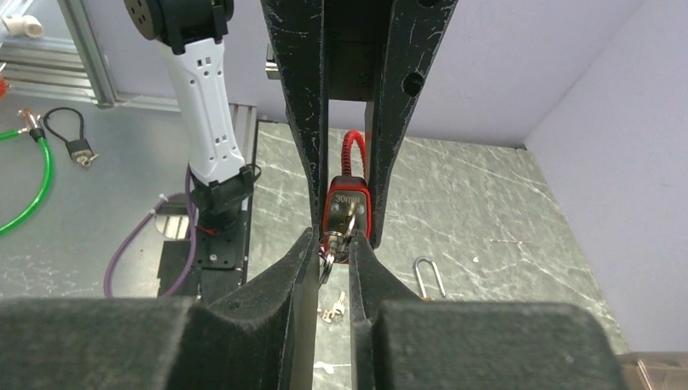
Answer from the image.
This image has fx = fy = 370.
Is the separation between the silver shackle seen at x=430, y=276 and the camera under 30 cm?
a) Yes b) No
b) No
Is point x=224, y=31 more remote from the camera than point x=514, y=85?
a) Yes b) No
b) No
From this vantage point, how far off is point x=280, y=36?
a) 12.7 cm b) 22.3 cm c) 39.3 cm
a) 12.7 cm
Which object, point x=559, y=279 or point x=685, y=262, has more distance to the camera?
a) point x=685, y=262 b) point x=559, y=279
b) point x=559, y=279
